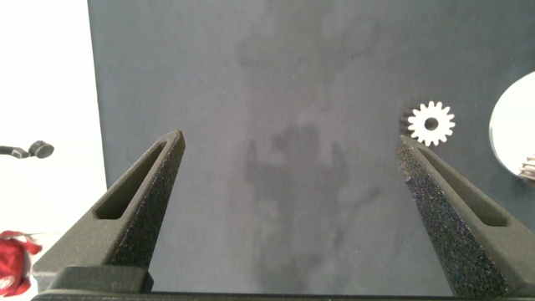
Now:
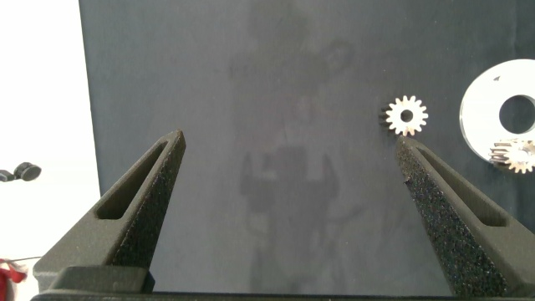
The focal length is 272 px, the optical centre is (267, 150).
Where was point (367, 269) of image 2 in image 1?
[375, 279]
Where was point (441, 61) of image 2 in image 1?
[475, 63]
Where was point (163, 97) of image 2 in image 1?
[171, 90]
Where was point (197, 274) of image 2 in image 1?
[202, 272]
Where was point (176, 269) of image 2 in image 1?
[181, 266]
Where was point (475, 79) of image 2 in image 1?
[511, 85]
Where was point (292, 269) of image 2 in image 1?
[298, 273]
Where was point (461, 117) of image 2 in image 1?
[490, 127]
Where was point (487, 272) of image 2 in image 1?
on the gripper
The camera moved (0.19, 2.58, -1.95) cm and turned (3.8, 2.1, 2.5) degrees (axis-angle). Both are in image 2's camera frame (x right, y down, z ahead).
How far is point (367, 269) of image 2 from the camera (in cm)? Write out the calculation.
In image 1: (375, 279)
Lens distortion: small
Without the rotation = (375, 279) rotated by (-3.8, -2.1, -2.5) degrees = (373, 295)
Disparity in y = 295 - 269 = 26 px
Pixels from centre = 295 - 150 = 145 px
Depth = (focal length * move down - pixels from centre * move ahead) / disparity = (272 * 2.58 - 145 * (-1.95)) / 26 = (701.76 - (-282.75)) / 26 = 984.51 / 26 = 37.9 cm
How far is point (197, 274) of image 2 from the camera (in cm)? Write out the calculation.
In image 1: (202, 272)
Lens distortion: small
Without the rotation = (202, 272) rotated by (-3.8, -2.1, -2.5) degrees = (195, 299)
Disparity in y = 299 - 274 = 25 px
Pixels from centre = 299 - 150 = 149 px
Depth = (focal length * move down - pixels from centre * move ahead) / disparity = (272 * 2.58 - 149 * (-1.95)) / 25 = (701.76 - (-290.55)) / 25 = 992.31 / 25 = 39.7 cm
